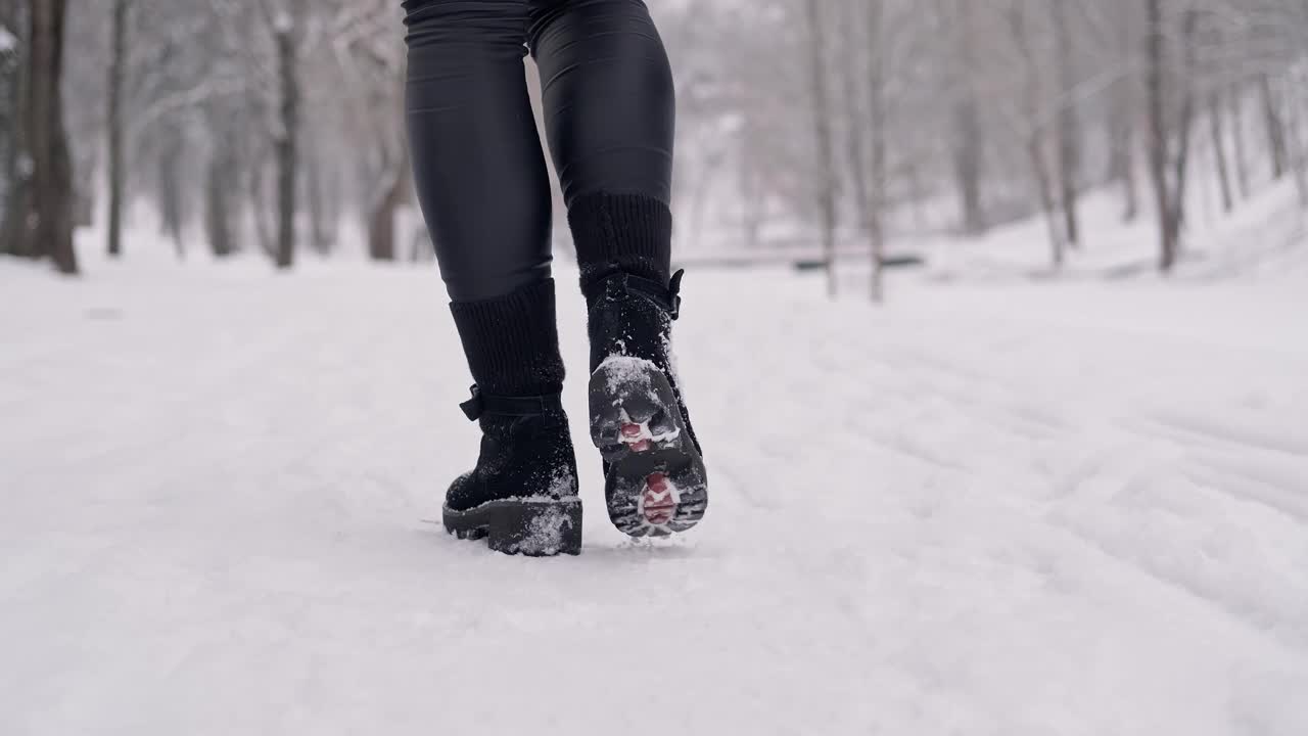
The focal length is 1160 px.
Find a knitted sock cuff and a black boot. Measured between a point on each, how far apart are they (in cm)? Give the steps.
Knitted sock cuff: pixel (513, 340), depth ≈ 112.7 cm
Black boot: pixel (638, 366), depth ≈ 105.2 cm
Gap across the image ≈ 12.4 cm
Depth gap = 112.7 - 105.2 = 7.5 cm
Distance = sqrt(gap across the image^2 + depth gap^2) = sqrt(12.4^2 + 7.5^2) = 14.5 cm
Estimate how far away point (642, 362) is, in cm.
105.9
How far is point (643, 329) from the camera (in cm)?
108.6
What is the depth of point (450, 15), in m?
1.117
